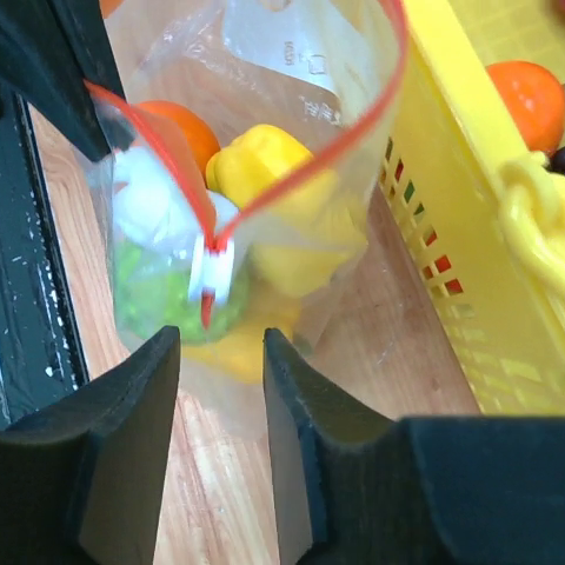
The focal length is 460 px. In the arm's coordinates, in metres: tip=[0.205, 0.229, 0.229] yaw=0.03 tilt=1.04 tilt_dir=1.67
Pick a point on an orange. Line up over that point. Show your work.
Orange: pixel (534, 99)
Spot straight below the gripper: (264, 351)
Offset right in the picture ≈ 0.185 m
Offset up in the picture ≈ 0.163 m
Picture right, in the arm's axes = (cos(yaw), sin(yaw)) = (cos(0.03), sin(0.03)) = (1.000, 0.030)
Picture up, in the arm's axes = (-sin(yaw), cos(yaw)) = (-0.030, 1.000)
Move = offset right × picture right + offset up × picture up = 0.185 × (1.000, 0.030) + 0.163 × (-0.030, 1.000) = (0.180, 0.169) m
Goal = tip + move = (0.205, 0.229) + (0.180, 0.169) = (0.385, 0.398) m
Distance to move = √(0.180² + 0.169²) = 0.247 m
Lined up before the move (within 0.02 m)? 0.247 ≥ 0.02, so no
